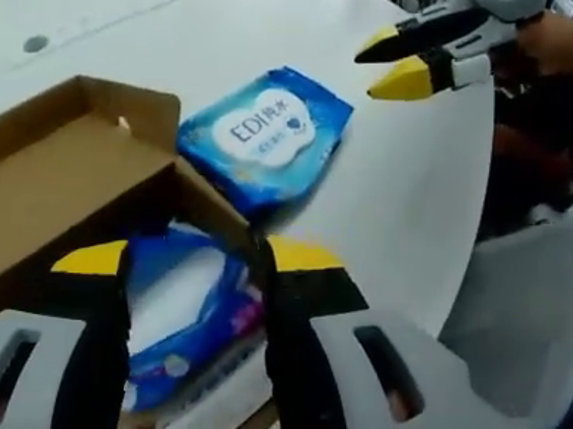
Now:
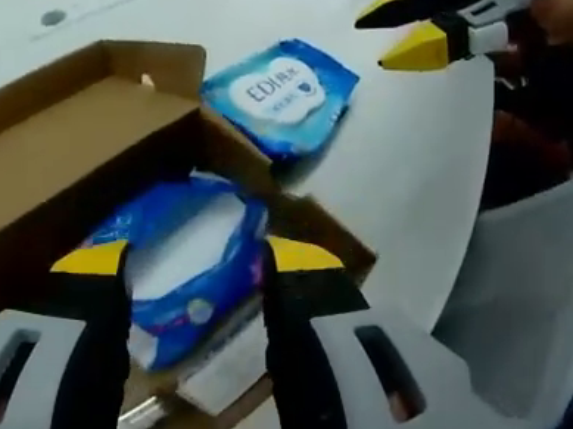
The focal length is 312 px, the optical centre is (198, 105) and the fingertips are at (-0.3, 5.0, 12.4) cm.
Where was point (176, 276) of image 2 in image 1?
[151, 334]
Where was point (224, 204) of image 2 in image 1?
[202, 257]
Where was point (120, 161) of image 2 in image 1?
[91, 220]
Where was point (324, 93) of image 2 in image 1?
[315, 129]
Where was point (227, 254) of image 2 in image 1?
[203, 314]
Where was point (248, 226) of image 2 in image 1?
[227, 281]
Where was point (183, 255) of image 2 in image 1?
[160, 310]
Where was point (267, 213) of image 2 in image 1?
[247, 268]
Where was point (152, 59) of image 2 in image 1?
[128, 102]
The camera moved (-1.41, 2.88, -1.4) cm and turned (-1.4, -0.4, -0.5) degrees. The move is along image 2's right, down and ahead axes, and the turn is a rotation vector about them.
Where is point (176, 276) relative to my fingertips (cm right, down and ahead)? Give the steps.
Match in image 1: (151, 334)
Lens distortion: too large to triangulate
Estimated depth ≈ 16.3 cm
Right of the camera ≈ -1.3 cm
Down from the camera ≈ 10.0 cm
From the fingertips = (right, down, depth) − fingertips = (-1.3, 10.0, 16.3) − (-0.3, 5.0, 12.4) = (-1.0, 5.0, 3.9) cm
Between the fingers? no
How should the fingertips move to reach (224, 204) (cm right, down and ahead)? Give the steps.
Match in image 1: (202, 257)
Lens distortion: too large to triangulate
Estimated depth ≈ 19.9 cm
Right of the camera ≈ 1.7 cm
Down from the camera ≈ 6.5 cm
From the fingertips = (right, down, depth) − fingertips = (1.7, 6.5, 19.9) − (-0.3, 5.0, 12.4) = (2.0, 1.5, 7.5) cm
Between the fingers? no
